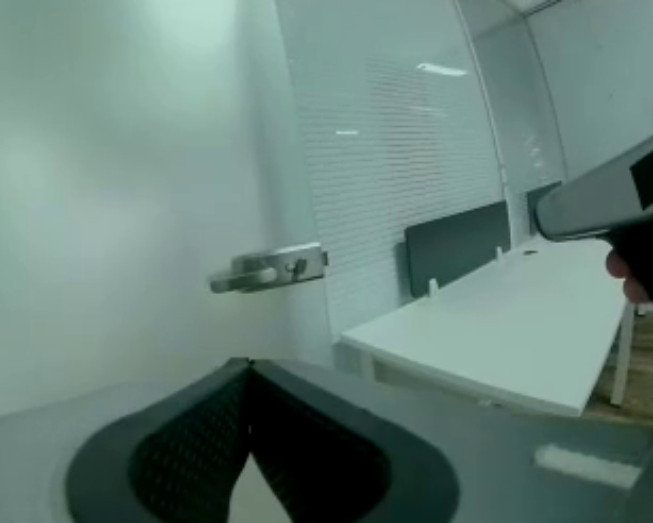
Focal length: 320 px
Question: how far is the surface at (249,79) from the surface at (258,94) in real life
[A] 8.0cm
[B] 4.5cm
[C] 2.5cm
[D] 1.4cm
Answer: B

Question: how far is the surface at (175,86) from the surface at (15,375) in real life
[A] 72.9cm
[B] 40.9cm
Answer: A

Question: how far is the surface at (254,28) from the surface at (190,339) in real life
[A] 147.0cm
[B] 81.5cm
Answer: B

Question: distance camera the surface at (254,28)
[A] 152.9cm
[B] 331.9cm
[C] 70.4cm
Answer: C

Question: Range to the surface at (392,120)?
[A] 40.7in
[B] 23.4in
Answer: A

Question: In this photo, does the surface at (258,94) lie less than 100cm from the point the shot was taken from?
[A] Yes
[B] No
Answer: A

